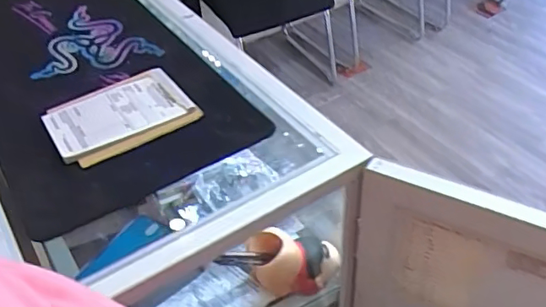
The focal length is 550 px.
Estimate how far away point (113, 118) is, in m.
0.650
